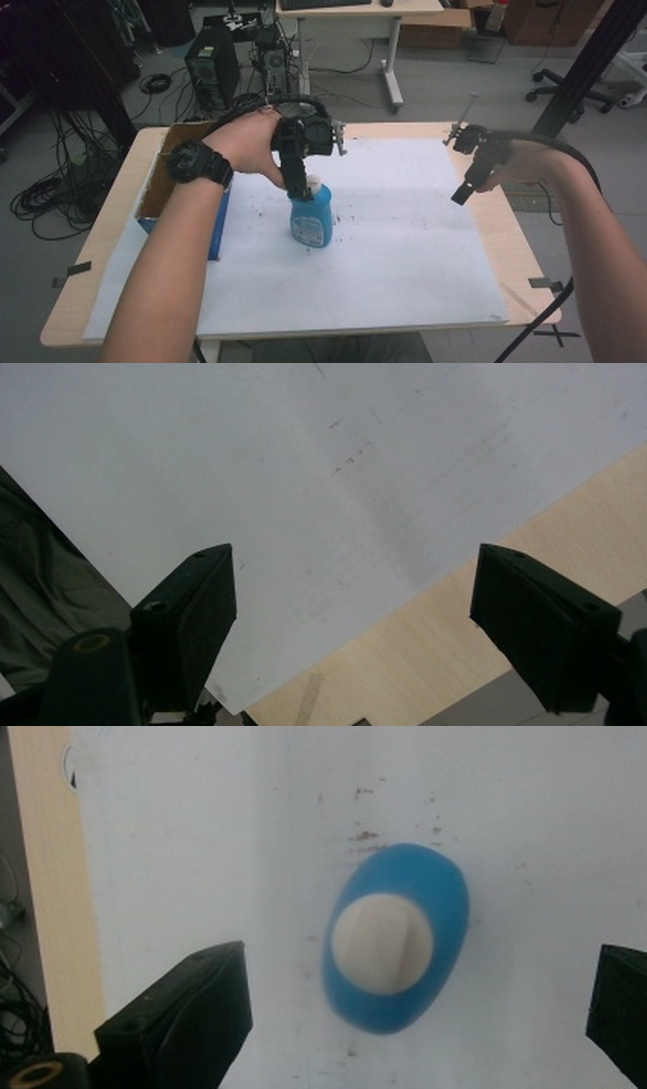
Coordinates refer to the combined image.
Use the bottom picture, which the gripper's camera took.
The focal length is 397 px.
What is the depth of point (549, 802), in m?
0.285
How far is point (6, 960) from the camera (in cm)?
124.8
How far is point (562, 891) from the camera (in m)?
0.292
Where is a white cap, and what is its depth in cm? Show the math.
Location: (383, 943)
Edges: (383, 893), (383, 995)
Size in the image = 995 - 893 = 102 px
Physical size: about 3.3 cm
Depth = focal length * physical size / size in the image = 397 * 3.3 / 102 = 12.8 cm
